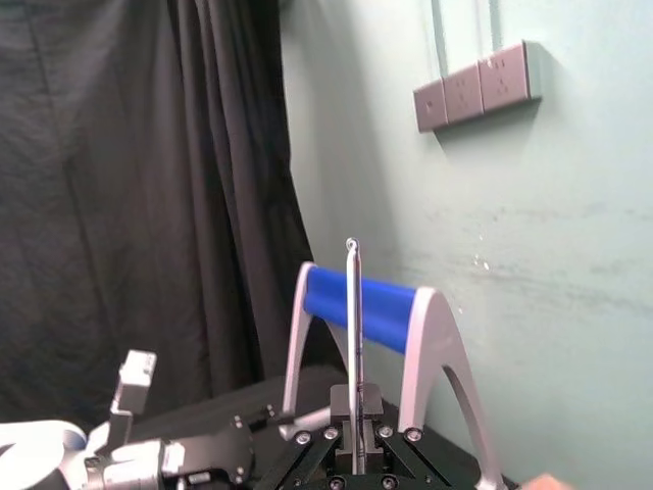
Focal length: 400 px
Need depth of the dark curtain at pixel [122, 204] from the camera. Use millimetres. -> 1198 millimetres.
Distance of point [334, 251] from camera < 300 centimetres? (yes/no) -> Yes.
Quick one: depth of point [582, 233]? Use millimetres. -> 626 millimetres.
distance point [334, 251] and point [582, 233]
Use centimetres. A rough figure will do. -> 85 centimetres.
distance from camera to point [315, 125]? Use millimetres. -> 1322 millimetres.
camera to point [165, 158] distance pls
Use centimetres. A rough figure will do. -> 119 centimetres.
